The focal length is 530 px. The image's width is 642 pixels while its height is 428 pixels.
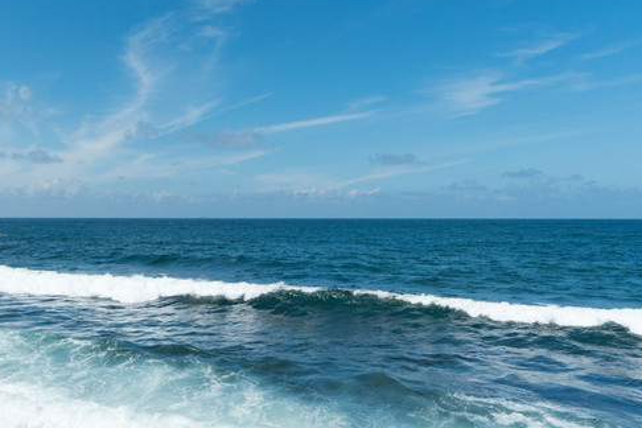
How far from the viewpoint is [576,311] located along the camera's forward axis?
26853mm

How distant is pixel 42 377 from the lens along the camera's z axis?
12754 mm

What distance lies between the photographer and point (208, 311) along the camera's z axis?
23.6 meters

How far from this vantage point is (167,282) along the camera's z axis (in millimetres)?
30202

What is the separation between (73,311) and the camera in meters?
22.0

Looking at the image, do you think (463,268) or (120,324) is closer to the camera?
(120,324)

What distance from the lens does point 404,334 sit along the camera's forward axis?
20.8 m

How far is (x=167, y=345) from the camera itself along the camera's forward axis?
16.8 m

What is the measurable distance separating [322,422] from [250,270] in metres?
30.2

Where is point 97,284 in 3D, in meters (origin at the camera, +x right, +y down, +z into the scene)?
(-13.02, 4.13, 28.82)

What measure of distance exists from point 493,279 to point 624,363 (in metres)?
20.8

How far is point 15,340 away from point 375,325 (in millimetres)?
13243

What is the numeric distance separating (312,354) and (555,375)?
659 cm

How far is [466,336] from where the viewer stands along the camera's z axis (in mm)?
21407

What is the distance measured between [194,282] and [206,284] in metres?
1.45

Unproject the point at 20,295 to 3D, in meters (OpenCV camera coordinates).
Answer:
(-15.87, 4.39, 25.51)

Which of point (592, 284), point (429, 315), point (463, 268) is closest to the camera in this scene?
point (429, 315)

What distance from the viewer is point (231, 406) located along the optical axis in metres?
12.0

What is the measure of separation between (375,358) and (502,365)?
3.65 meters

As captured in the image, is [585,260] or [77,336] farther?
[585,260]

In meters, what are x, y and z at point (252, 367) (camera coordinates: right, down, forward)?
(-2.10, 4.22, 15.12)

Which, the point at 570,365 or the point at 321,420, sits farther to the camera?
the point at 570,365

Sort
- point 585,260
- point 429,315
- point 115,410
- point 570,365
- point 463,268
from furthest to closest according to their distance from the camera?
point 585,260, point 463,268, point 429,315, point 570,365, point 115,410
